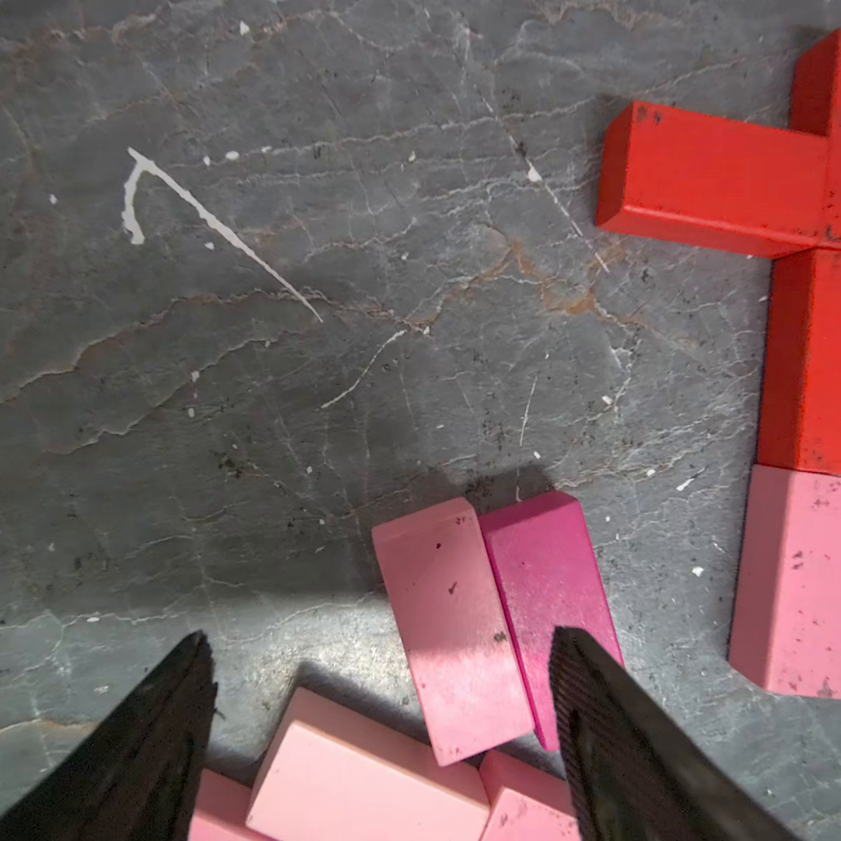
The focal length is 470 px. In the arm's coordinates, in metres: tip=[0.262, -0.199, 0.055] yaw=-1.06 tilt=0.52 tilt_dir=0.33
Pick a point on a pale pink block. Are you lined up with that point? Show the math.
Pale pink block: pixel (431, 544)
Where the gripper would land: (370, 594)
Gap right in the image ≈ 0.015 m
Gap up in the image ≈ 0.017 m
Image right, in the arm's axes = (cos(yaw), sin(yaw)) = (cos(-1.06), sin(-1.06)) = (0.489, -0.872)
Image up, in the arm's axes = (-sin(yaw), cos(yaw)) = (0.872, 0.489)
Move = gap right · image right + gap up · image up = 0.015 · (0.489, -0.872) + 0.017 · (0.872, 0.489) = (0.022, -0.005) m
Target = tip + move = (0.262, -0.199) + (0.022, -0.005) = (0.284, -0.204) m
Distance to move = √(0.022² + (-0.005)²) = 0.023 m
Lined up (within 0.02 m)? 0.023 ≥ 0.02, so no
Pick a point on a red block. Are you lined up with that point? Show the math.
Red block: pixel (832, 337)
Where the gripper would land: (370, 594)
Gap right in the image ≈ 0.130 m
Gap up in the image ≈ 0.069 m
Image right, in the arm's axes = (cos(yaw), sin(yaw)) = (cos(-1.06), sin(-1.06)) = (0.489, -0.872)
Image up, in the arm's axes = (-sin(yaw), cos(yaw)) = (0.872, 0.489)
Move = gap right · image right + gap up · image up = 0.130 · (0.489, -0.872) + 0.069 · (0.872, 0.489) = (0.124, -0.080) m
Target = tip + move = (0.262, -0.199) + (0.124, -0.080) = (0.386, -0.279) m
Distance to move = √(0.124² + (-0.080)²) = 0.148 m
Lined up (within 0.02 m)? 0.148 ≥ 0.02, so no
